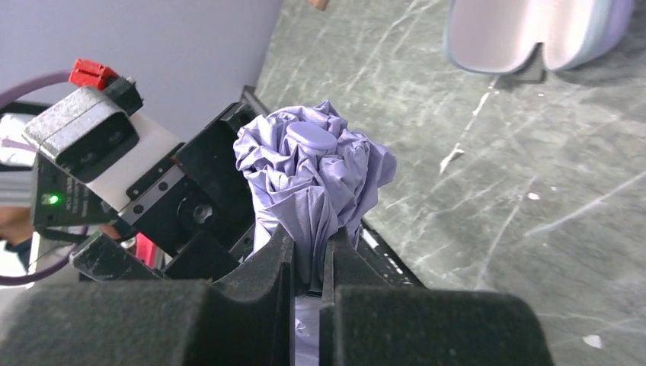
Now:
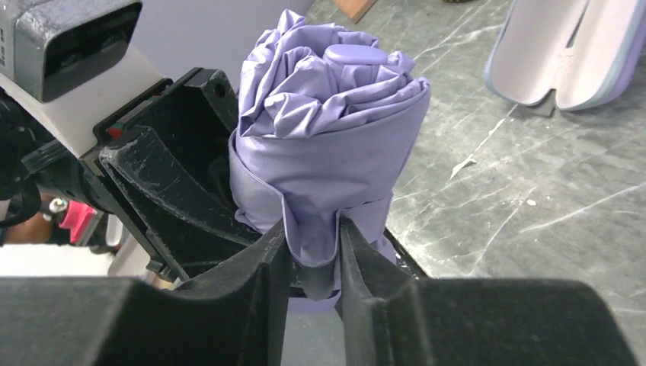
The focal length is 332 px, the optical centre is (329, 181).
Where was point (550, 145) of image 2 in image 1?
[547, 118]
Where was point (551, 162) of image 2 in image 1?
[552, 141]
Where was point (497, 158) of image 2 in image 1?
[487, 145]
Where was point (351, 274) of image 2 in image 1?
on the gripper
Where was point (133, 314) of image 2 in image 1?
on the gripper
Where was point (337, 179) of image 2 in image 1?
moved
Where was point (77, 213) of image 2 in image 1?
[144, 245]
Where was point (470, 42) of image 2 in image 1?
[437, 3]
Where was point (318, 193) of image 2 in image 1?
moved
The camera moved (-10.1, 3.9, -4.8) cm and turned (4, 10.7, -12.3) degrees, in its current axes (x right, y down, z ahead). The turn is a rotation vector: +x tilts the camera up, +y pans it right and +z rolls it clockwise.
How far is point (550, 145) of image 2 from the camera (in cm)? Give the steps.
Same point in image 1: (547, 118)
Lens distortion: small
Without the rotation = (547, 118) rotated by (-4, -10.7, 12.3) degrees = (471, 183)
Parallax in x = 471 - 550 = -79 px
Pixels from centre = 471 - 329 = 142 px
Depth = (focal length · move right - pixels from centre · move ahead) / parallax = (332 · (-10.1) - 142 · (-4.8)) / (-79) = (-3353.2 - (-681.6)) / (-79) = -2671.6 / (-79) = 33.8 cm
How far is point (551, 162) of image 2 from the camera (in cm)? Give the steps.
Same point in image 1: (552, 141)
Lens distortion: small
Without the rotation = (552, 141) rotated by (-4, -10.7, 12.3) degrees = (472, 204)
Parallax in x = 472 - 551 = -79 px
Pixels from centre = 472 - 329 = 143 px
Depth = (focal length · move right - pixels from centre · move ahead) / parallax = (332 · (-10.1) - 143 · (-4.8)) / (-79) = (-3353.2 - (-686.4)) / (-79) = -2666.8 / (-79) = 33.8 cm
